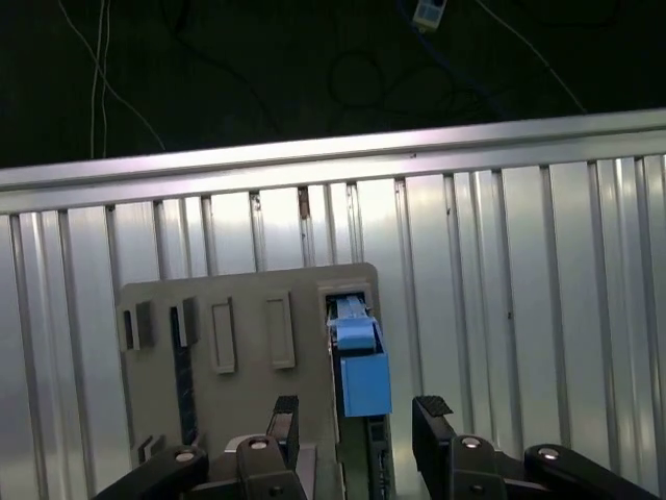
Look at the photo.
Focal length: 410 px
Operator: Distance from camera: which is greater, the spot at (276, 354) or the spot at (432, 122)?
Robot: the spot at (432, 122)
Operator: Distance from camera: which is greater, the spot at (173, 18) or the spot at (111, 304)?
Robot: the spot at (173, 18)
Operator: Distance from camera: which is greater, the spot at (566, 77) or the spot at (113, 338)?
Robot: the spot at (566, 77)
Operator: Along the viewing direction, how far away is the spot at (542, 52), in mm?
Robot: 1154 mm
